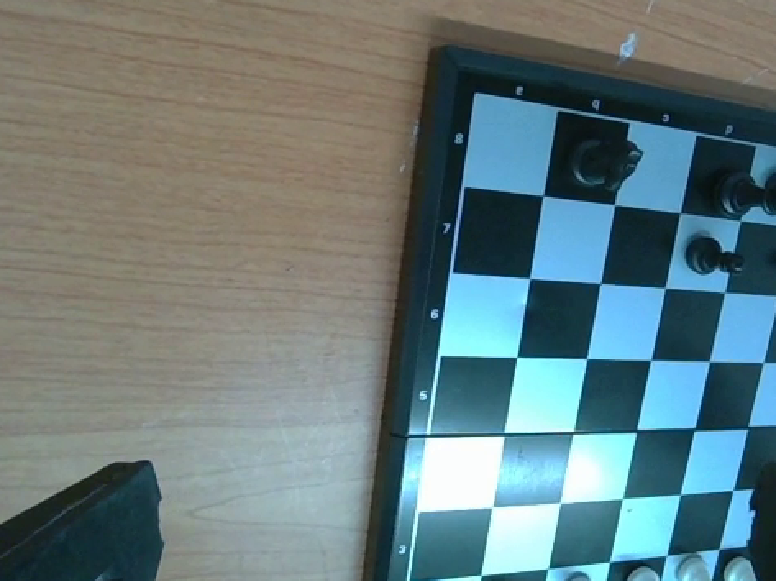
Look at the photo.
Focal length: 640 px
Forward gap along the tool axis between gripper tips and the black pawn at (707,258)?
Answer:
16.8 cm.
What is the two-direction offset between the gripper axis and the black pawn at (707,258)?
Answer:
Right by 10.3 cm; down by 3.4 cm.
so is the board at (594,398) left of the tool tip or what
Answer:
No.
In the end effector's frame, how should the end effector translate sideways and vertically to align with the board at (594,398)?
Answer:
Right by 5.8 cm; down by 8.8 cm.
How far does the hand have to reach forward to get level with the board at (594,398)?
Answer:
14.8 cm.
